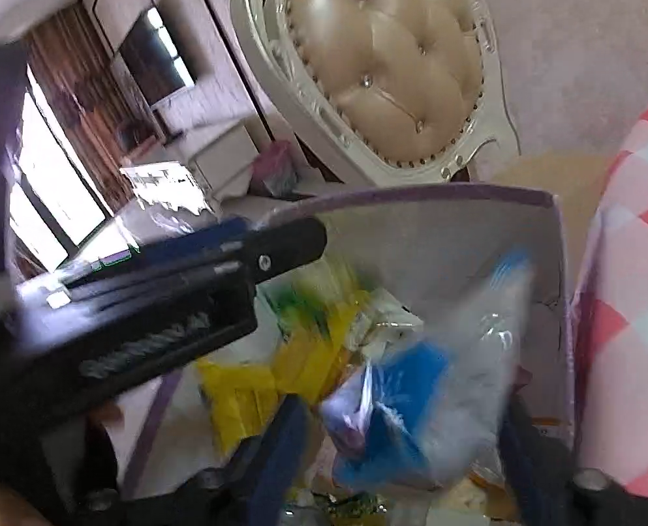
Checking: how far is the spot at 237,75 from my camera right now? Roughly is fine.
84 inches
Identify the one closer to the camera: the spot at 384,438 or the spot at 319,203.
the spot at 384,438
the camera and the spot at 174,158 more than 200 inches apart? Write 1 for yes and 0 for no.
0
